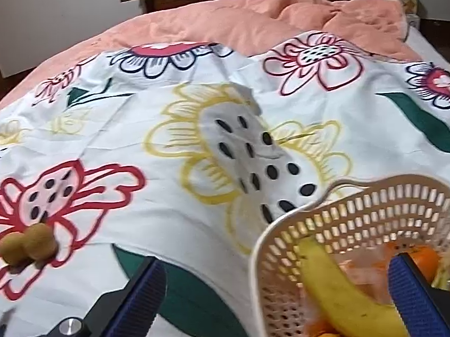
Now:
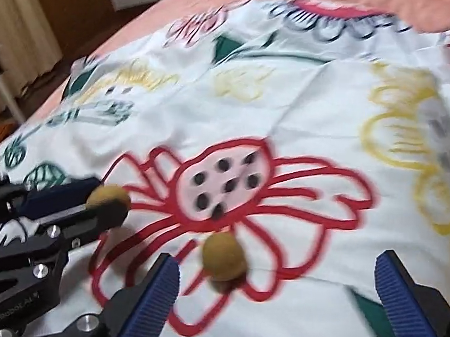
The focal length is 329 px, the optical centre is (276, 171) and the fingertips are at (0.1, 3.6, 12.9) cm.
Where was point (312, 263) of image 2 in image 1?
[92, 234]
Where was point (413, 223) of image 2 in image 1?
[173, 195]
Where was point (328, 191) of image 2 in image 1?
[112, 185]
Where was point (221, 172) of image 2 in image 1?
[48, 189]
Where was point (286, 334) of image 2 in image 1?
[68, 283]
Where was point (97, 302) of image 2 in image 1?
out of view
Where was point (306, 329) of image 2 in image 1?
[81, 277]
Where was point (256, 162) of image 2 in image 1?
[70, 177]
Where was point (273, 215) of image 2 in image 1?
[78, 210]
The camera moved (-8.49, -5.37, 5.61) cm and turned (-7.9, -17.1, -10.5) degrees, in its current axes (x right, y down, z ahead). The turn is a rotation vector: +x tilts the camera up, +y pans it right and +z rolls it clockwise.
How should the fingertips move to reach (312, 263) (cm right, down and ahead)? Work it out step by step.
Match in image 1: (92, 234)
Lens distortion: too large to triangulate
Estimated depth ≈ 17.2 cm
Right of the camera ≈ 1.9 cm
Down from the camera ≈ 5.0 cm
Offset = (right, down, depth) − fingertips = (1.9, 5.0, 17.2) − (0.1, 3.6, 12.9) = (1.8, 1.4, 4.3) cm
Would closing now pinch that exact spot? no
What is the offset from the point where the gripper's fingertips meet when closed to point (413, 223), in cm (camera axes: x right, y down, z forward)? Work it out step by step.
Match in image 1: (173, 195)
Lens distortion: too large to triangulate
Estimated depth ≈ 18.4 cm
Right of the camera ≈ 8.2 cm
Down from the camera ≈ 3.2 cm
Offset = (right, down, depth) − fingertips = (8.2, 3.2, 18.4) − (0.1, 3.6, 12.9) = (8.1, -0.4, 5.5) cm
Would closing now pinch that exact spot? no
